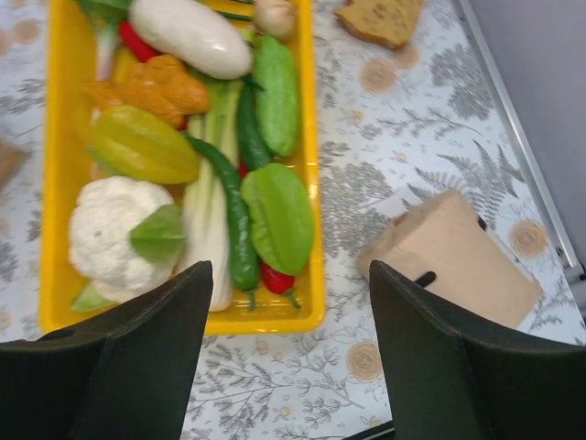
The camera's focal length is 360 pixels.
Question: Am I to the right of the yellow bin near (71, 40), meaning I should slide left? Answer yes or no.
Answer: Yes

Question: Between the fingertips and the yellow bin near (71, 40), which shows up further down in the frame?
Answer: The fingertips

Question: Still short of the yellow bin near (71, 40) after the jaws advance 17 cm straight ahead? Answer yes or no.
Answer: Yes

